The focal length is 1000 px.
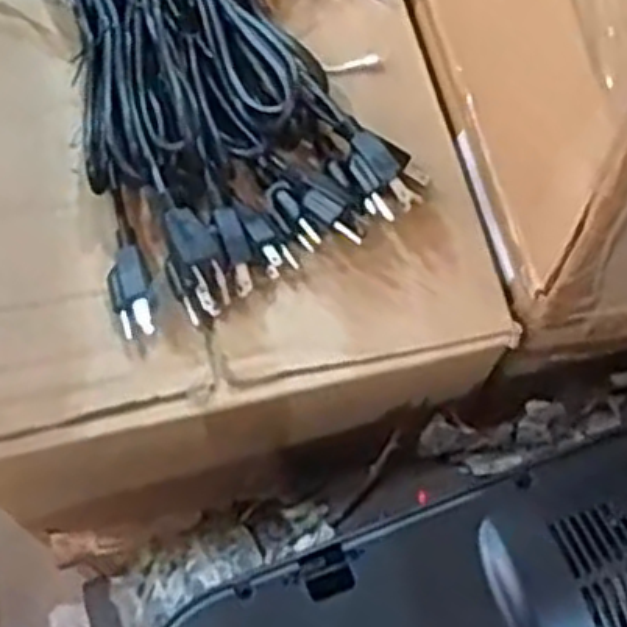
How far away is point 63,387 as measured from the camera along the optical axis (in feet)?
1.864

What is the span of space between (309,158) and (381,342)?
129mm

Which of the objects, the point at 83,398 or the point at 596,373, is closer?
the point at 83,398

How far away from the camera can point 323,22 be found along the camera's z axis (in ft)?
2.180

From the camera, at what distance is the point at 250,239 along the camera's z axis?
58.7 centimetres

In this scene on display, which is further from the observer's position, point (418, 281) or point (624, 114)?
point (418, 281)

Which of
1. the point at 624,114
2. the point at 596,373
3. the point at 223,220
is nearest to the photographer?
the point at 624,114

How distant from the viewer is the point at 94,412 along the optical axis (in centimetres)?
55.5

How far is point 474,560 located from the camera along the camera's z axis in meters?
0.538

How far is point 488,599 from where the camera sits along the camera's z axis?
533 millimetres

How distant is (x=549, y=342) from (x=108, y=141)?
11.35 inches

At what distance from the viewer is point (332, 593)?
534 millimetres

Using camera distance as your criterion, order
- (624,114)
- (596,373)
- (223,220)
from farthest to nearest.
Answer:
(596,373) > (223,220) > (624,114)

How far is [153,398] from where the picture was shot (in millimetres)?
557

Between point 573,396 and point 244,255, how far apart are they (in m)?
0.230

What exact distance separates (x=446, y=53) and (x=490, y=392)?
22.4 centimetres

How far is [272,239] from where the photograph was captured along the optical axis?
1.948 feet

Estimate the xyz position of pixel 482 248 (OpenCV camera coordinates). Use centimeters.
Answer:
(10.0, -3.9, 59.6)

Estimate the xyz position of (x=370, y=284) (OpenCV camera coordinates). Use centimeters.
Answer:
(3.3, -1.7, 59.1)

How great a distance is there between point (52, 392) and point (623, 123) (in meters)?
0.340

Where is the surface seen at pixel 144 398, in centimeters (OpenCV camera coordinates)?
(-9.4, 4.6, 55.5)

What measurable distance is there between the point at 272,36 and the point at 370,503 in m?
0.290

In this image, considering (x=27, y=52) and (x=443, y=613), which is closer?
(x=443, y=613)
